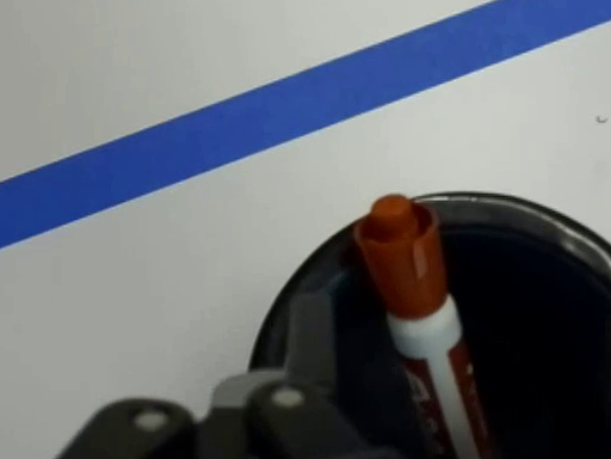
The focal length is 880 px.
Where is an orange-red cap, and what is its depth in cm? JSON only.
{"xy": [397, 237], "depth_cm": 19.2}
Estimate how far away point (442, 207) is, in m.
0.22
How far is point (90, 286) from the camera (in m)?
0.30
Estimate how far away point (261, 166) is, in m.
0.31
